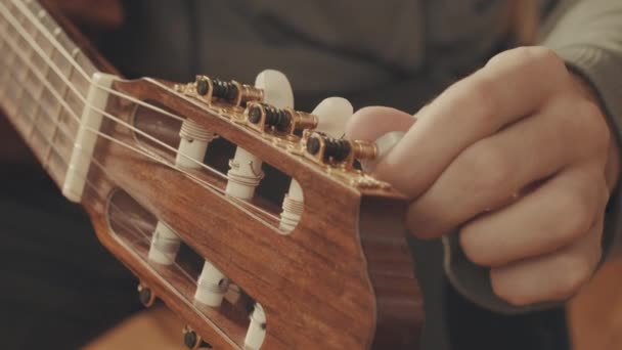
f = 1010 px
Point (x=531, y=146) vs the headstock slot at (x=212, y=157): is the first one farther from the camera? True or false?

False.

Point (x=25, y=15) vs point (x=389, y=148): is the first one farther from the camera? True or false?

True.

Point (x=131, y=171) — depth (millimeters)? Number only.

376

Calculate the distance from the headstock slot at (x=212, y=157) to point (x=531, y=146). [millimeters] Number only.

114

need distance point (x=131, y=171) to point (x=25, y=15)
[millimeters] Number only.

159

